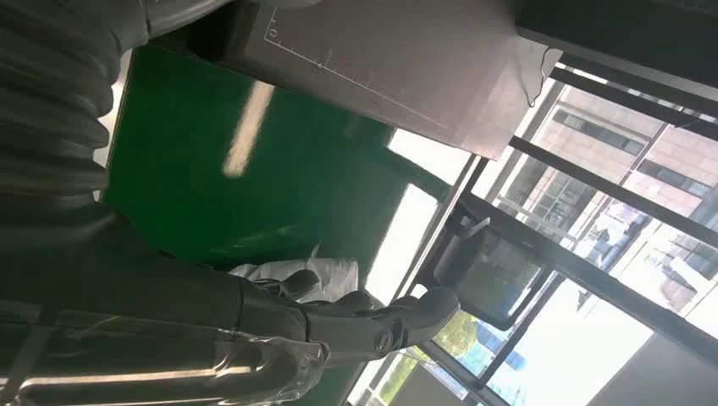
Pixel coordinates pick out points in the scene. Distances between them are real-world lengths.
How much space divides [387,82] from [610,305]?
1.525 meters

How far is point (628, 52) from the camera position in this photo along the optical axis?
0.949 feet

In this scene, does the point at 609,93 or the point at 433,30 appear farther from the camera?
the point at 609,93

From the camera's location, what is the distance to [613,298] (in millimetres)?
1333

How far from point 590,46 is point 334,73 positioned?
9.29 inches

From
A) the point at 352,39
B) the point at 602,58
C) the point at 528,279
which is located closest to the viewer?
the point at 352,39

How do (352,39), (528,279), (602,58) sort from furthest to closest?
1. (528,279)
2. (602,58)
3. (352,39)

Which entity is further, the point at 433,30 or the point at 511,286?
the point at 511,286

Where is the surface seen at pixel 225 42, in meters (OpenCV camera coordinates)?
(-0.060, -0.075, 0.164)

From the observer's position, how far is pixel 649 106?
1252 mm

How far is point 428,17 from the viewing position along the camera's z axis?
0.239 metres

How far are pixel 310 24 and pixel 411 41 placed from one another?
3.48 inches

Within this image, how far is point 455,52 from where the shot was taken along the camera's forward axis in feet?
0.951

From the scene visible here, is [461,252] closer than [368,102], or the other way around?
[368,102]

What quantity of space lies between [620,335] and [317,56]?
1.612 metres

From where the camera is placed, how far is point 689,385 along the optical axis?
1214 mm

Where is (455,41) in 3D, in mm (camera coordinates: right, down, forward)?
(75, -129, 280)

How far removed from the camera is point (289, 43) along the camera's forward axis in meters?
0.178

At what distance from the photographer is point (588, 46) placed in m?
0.304

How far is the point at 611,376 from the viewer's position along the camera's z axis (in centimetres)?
134.4

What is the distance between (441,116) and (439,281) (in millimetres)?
963

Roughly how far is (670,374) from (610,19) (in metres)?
1.479

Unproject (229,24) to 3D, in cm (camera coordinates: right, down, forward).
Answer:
(-5.8, -8.2, 16.2)
